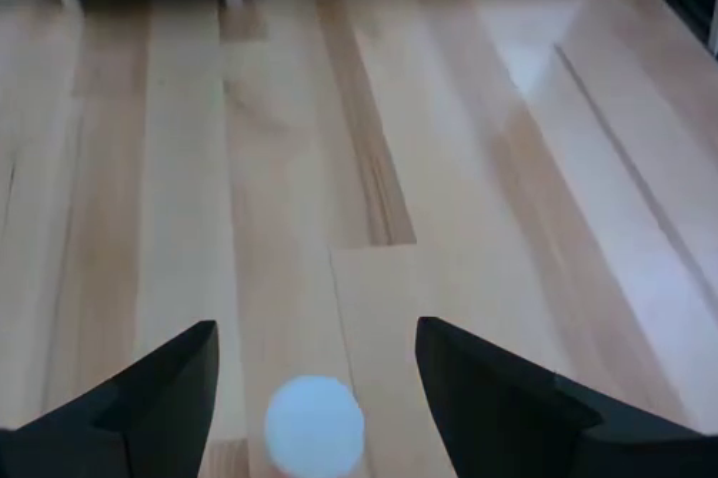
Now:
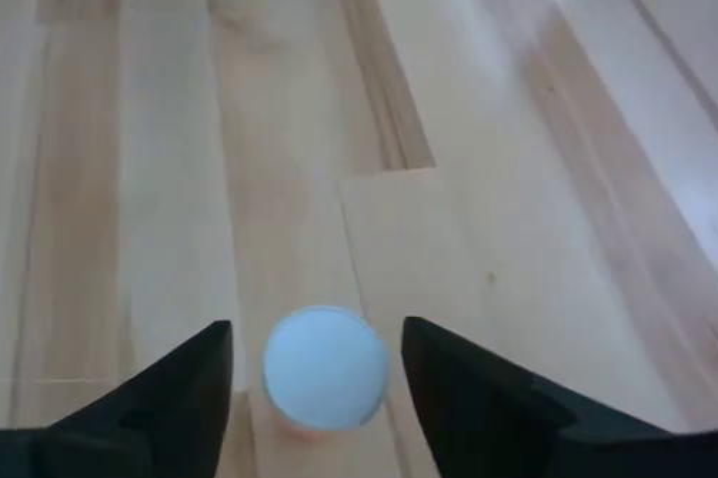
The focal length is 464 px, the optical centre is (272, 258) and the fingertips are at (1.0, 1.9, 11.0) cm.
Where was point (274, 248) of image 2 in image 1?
[274, 317]
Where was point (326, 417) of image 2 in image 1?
[316, 468]
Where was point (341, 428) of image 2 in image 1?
out of view
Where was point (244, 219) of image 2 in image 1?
[248, 287]
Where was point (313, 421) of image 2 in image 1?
[304, 472]
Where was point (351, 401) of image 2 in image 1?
[339, 454]
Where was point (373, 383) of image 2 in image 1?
[353, 446]
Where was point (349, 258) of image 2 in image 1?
[339, 328]
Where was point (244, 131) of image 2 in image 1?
[250, 205]
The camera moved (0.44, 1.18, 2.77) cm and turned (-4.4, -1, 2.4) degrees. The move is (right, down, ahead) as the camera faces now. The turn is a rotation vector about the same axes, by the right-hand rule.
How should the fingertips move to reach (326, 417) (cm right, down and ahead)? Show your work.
In image 1: (316, 468)
Lens distortion: small
Without the rotation = (316, 468) rotated by (4.4, 1, -2.4) degrees = (330, 425)
Shift in y = 425 - 417 = 8 px, too small to triangulate
Depth by eye: about 9.8 cm
Right of the camera = (x - centre x) * depth / focal length = (326 - 272) * 9.8 / 464 = 1.1 cm
Down from the camera = (y - centre y) * depth / focal length = (417 - 258) * 9.8 / 464 = 3.4 cm
From the fingertips = (right, down, depth) - fingertips = (1.1, 3.4, 9.8) - (1.0, 1.9, 11.0) = (0.1, 1.5, -1.2) cm
Between the fingers? yes
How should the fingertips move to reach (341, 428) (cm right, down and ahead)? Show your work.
In image 1: out of view, so can't triangulate
Depth by eye: about 9.6 cm
Right of the camera = (x - centre x) * depth / focal length = (341 - 272) * 9.6 / 464 = 1.4 cm
Down from the camera = (y - centre y) * depth / focal length = (428 - 258) * 9.6 / 464 = 3.5 cm
From the fingertips = (right, down, depth) - fingertips = (1.4, 3.5, 9.6) - (1.0, 1.9, 11.0) = (0.4, 1.6, -1.4) cm
Between the fingers? maybe
